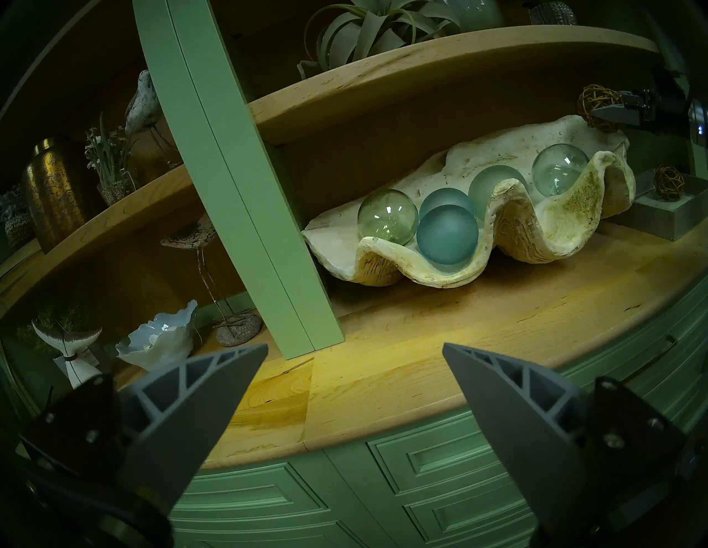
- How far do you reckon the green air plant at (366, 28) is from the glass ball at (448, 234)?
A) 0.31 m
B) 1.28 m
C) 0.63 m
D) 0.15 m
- A
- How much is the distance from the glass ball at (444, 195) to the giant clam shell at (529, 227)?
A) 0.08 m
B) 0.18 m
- B
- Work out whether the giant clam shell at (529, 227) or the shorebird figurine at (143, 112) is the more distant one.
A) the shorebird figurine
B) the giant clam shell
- A
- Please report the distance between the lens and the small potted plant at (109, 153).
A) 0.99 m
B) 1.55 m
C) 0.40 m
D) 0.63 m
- C
